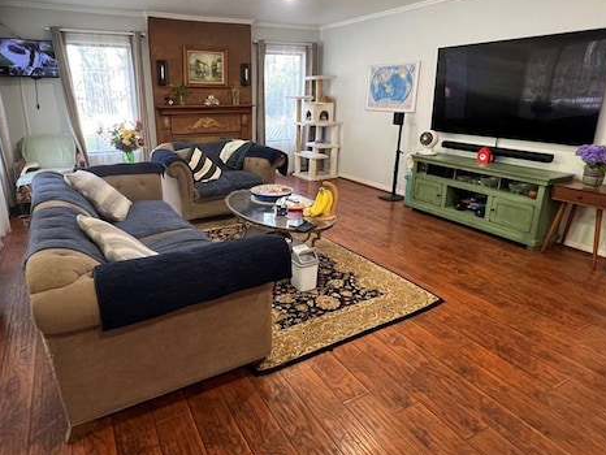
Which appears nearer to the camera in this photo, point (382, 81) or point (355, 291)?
point (355, 291)

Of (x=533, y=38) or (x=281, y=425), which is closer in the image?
(x=281, y=425)

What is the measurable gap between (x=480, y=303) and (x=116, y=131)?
13.5ft

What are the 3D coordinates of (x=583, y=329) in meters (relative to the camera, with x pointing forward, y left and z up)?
(2.56, -1.71, -0.61)

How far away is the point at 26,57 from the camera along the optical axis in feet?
13.4

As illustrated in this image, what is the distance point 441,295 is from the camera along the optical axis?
2.83 m

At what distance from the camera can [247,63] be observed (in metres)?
5.64

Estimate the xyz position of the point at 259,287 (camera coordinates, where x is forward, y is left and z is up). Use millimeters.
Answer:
(1777, 219, -284)

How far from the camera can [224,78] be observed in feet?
18.1

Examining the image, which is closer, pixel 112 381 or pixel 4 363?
pixel 112 381

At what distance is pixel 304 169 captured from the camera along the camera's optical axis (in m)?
6.56

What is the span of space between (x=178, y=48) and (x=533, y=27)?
14.1ft

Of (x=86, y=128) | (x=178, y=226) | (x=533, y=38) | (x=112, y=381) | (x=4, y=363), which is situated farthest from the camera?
(x=86, y=128)

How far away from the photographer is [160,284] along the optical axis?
1.41 metres

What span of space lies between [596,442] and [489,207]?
2482 mm

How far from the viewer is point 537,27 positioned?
3.67 m

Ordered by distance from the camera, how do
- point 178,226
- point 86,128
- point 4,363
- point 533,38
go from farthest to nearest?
point 86,128, point 533,38, point 178,226, point 4,363

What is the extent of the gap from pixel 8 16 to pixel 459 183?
5714 mm

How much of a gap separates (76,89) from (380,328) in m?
4.86

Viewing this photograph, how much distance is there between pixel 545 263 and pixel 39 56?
597 centimetres

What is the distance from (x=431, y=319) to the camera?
254 cm

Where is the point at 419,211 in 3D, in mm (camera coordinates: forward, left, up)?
(4692, -1387, 219)

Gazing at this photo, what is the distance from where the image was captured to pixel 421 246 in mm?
3670
